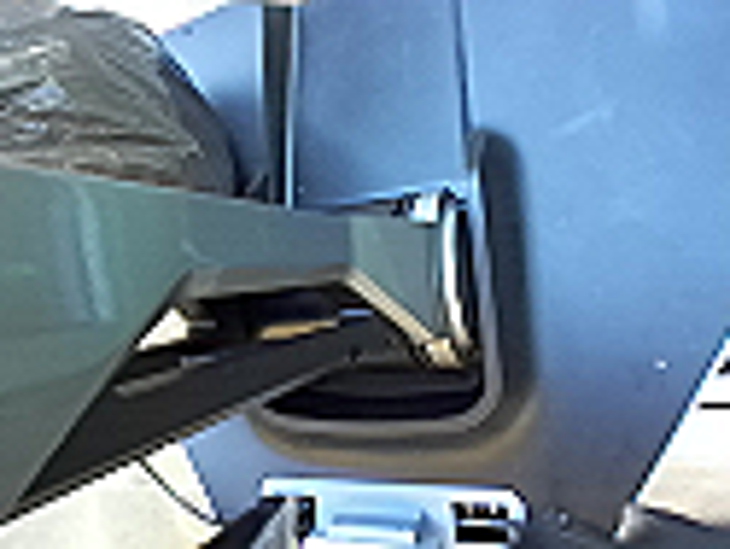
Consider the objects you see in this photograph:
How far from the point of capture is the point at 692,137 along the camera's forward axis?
0.349 meters

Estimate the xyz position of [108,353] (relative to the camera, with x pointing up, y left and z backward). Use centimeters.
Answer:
(-2.1, 6.7, -14.0)

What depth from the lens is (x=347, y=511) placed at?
40.2 cm

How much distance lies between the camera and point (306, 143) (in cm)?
46.6

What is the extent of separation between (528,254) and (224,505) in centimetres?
35.2

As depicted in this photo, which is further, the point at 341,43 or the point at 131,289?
the point at 341,43

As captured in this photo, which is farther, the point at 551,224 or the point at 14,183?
the point at 551,224

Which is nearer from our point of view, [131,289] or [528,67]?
[131,289]

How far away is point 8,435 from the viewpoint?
11.9cm

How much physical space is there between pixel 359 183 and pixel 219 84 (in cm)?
19.6

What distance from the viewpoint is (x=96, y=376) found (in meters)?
0.137

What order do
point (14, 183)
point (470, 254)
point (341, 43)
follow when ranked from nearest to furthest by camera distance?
point (14, 183) < point (470, 254) < point (341, 43)

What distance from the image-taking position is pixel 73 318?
0.133 metres

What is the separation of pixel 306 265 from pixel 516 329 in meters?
0.203

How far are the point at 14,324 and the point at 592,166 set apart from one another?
14.00 inches

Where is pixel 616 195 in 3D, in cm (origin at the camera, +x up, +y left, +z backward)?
(5.5, -17.5, -36.1)

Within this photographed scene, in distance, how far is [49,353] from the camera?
126mm

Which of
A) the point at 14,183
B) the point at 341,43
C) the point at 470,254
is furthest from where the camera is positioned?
the point at 341,43

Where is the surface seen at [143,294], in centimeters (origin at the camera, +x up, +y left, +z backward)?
(-0.6, 6.2, -15.1)

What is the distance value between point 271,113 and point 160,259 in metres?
0.363

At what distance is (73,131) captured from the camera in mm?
292

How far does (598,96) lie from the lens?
1.219 feet

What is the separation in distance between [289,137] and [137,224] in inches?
13.66
